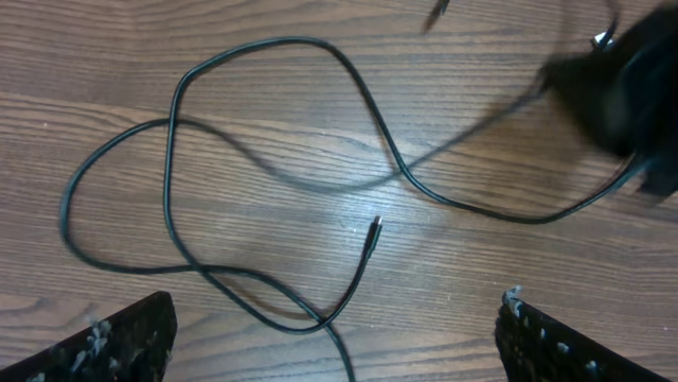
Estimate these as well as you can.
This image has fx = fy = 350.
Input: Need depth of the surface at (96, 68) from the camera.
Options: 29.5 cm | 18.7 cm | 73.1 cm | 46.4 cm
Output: 29.5 cm
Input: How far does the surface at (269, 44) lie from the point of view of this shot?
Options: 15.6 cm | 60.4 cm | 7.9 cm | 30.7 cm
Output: 30.7 cm
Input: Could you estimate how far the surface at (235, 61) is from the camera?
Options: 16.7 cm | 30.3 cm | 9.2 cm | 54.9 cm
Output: 30.3 cm
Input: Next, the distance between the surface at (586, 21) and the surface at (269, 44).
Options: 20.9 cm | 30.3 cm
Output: 30.3 cm
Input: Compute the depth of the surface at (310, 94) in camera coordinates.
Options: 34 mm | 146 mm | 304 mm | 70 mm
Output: 304 mm
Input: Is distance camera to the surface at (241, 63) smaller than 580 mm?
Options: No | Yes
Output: Yes
